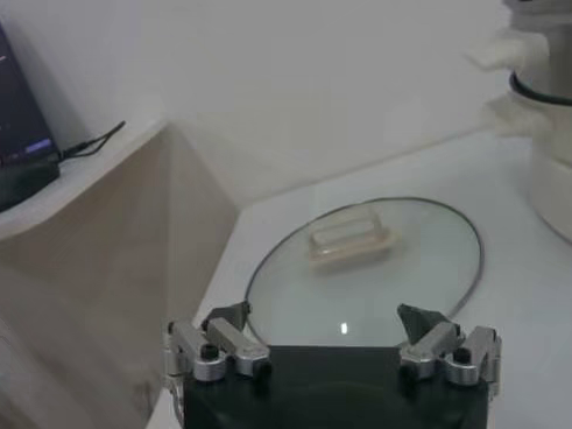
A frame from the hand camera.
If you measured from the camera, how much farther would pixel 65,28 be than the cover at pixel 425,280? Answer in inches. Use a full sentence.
In this image, pixel 65,28 is behind the cover at pixel 425,280 by roughly 10.0 inches.
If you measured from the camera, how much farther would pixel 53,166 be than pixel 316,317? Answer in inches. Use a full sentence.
In this image, pixel 53,166 is behind pixel 316,317 by roughly 4.9 inches.
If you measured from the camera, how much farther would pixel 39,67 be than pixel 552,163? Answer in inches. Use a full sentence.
In this image, pixel 39,67 is behind pixel 552,163 by roughly 14.1 inches.
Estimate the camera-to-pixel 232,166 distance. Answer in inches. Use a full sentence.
From where the picture was taken, pixel 232,166 is about 28.1 inches away.
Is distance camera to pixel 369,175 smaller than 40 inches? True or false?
True.
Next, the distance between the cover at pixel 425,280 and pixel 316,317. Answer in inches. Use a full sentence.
The distance separating the cover at pixel 425,280 and pixel 316,317 is roughly 4.8 inches.
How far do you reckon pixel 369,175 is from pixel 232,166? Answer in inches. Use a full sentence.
The distance separating pixel 369,175 and pixel 232,166 is roughly 9.9 inches.
